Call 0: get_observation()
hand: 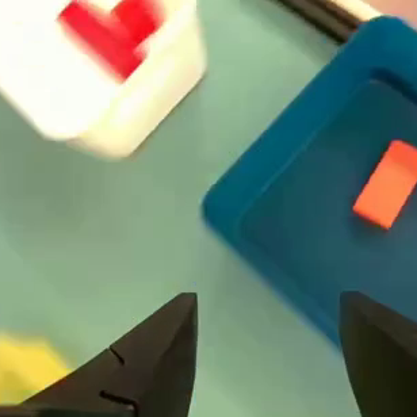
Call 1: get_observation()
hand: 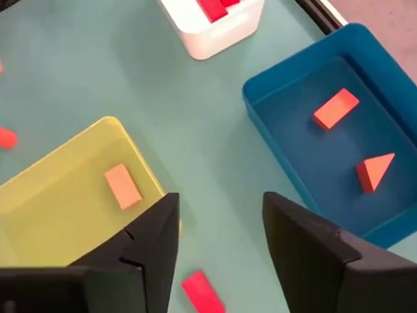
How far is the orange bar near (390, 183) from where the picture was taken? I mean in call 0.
I'd say 0.325 m.
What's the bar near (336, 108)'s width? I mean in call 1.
About 0.031 m across.
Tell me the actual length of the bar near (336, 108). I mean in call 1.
close to 0.064 m
